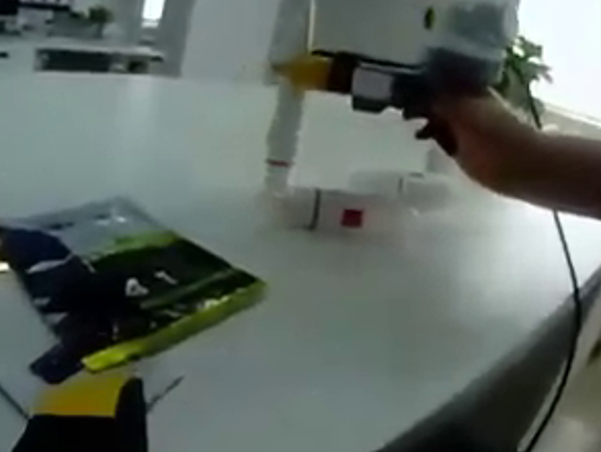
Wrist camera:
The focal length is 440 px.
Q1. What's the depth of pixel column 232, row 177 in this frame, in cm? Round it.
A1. around 44 cm

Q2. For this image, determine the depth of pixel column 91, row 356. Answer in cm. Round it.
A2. around 17 cm

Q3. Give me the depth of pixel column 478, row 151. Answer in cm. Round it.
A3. around 33 cm

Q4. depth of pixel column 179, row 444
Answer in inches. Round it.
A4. around 6 in

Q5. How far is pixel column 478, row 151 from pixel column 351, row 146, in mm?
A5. around 363 mm

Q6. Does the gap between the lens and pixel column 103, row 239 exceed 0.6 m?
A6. no

